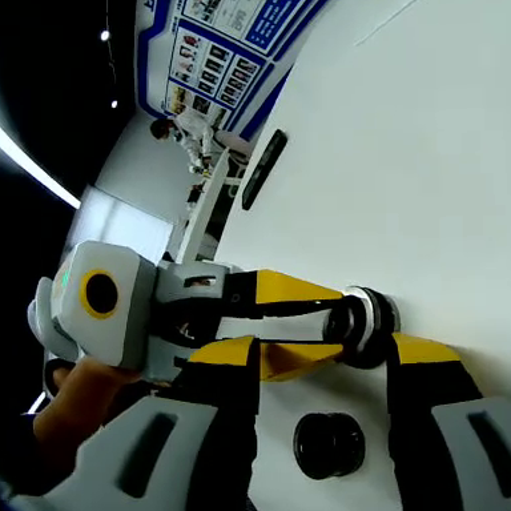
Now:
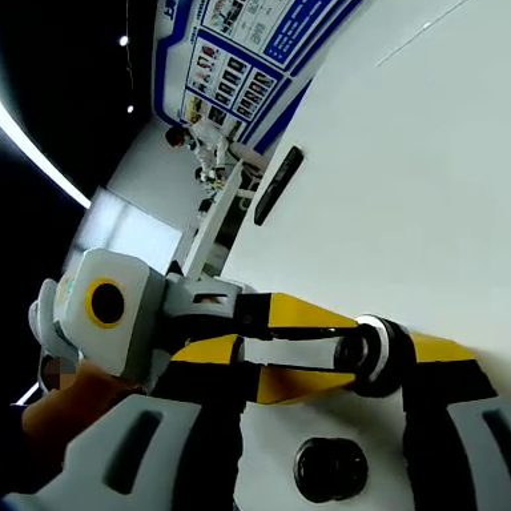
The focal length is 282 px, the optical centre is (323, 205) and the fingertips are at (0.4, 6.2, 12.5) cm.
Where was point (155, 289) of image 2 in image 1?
[146, 276]
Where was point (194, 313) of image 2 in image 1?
[186, 297]
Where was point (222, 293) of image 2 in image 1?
[211, 275]
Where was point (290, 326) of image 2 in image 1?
[277, 301]
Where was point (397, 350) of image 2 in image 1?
[381, 319]
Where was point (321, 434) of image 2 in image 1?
[316, 409]
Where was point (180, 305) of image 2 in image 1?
[171, 290]
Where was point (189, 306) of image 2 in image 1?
[180, 291]
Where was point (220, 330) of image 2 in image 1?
[212, 314]
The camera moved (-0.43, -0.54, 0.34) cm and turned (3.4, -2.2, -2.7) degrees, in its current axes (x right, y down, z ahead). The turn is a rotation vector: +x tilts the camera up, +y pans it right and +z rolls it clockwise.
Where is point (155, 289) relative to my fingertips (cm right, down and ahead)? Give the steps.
Match in image 1: (146, 276)
Lens distortion: too large to triangulate
Depth ≈ 14.2 cm
Right of the camera ≈ -10.1 cm
Down from the camera ≈ 5.0 cm
From the fingertips = (right, down, depth) − fingertips = (-10.1, 5.0, 14.2) − (0.4, 6.2, 12.5) = (-10.5, -1.2, 1.7) cm
Is that point where the fingertips would close? no
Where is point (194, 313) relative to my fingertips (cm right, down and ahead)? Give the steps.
Match in image 1: (186, 297)
Lens distortion: too large to triangulate
Depth ≈ 14.6 cm
Right of the camera ≈ -7.6 cm
Down from the camera ≈ 6.4 cm
From the fingertips = (right, down, depth) − fingertips = (-7.6, 6.4, 14.6) − (0.4, 6.2, 12.5) = (-8.0, 0.2, 2.1) cm
Is that point where the fingertips would close? no
